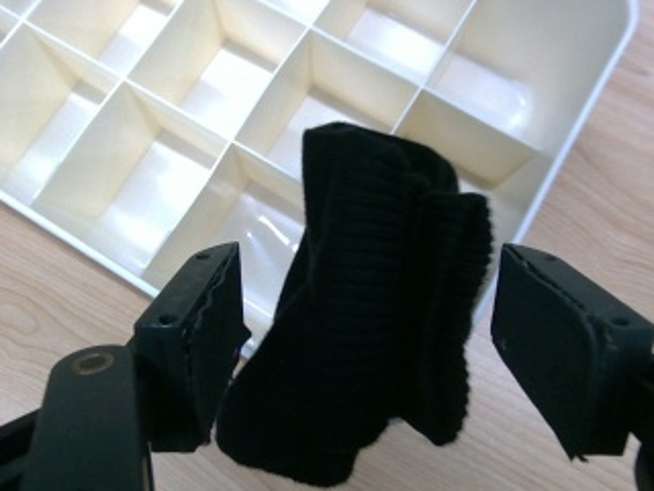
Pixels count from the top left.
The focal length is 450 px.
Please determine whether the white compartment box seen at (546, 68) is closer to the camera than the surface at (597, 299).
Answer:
No.
